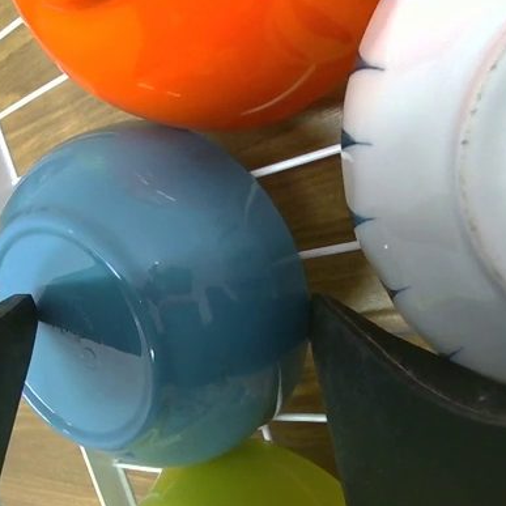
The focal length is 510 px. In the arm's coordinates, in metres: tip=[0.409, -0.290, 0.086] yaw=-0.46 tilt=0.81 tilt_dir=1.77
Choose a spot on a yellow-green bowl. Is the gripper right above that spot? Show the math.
Yellow-green bowl: at (259, 498)
Spot straight below the gripper: (169, 308)
Error right in the image ≈ 0.029 m
Error up in the image ≈ -0.056 m
Image right, in the arm's axes = (cos(yaw), sin(yaw)) = (cos(-0.46), sin(-0.46)) = (0.896, -0.444)
Image up, in the arm's axes = (-sin(yaw), cos(yaw)) = (0.444, 0.896)
Move = error right · image right + error up · image up = 0.029 · (0.896, -0.444) + (-0.056) · (0.444, 0.896) = (0.001, -0.063) m
Goal = tip + move = (0.409, -0.290) + (0.001, -0.063) = (0.410, -0.353) m
Length of the move = √(0.001² + (-0.063)²) = 0.063 m
Lined up (within 0.02 m)? 0.063 ≥ 0.02, so no
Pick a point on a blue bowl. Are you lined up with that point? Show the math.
Blue bowl: at (154, 256)
Spot straight below the gripper: (169, 308)
Error right in the image ≈ 0.008 m (measured in the arm's xy plane; from this camera angle, the point appears left of the landing spot)
Error up in the image ≈ 0.021 m
Image right, in the arm's axes = (cos(yaw), sin(yaw)) = (cos(-0.46), sin(-0.46)) = (0.896, -0.444)
Image up, in the arm's axes = (-sin(yaw), cos(yaw)) = (0.444, 0.896)
Move = error right · image right + error up · image up = 0.008 · (0.896, -0.444) + 0.021 · (0.444, 0.896) = (0.016, 0.015) m
Goal = tip + move = (0.409, -0.290) + (0.016, 0.015) = (0.425, -0.275) m
Length of the move = √(0.016² + 0.015²) = 0.022 m
Lined up (within 0.02 m)? 0.022 ≥ 0.02, so no
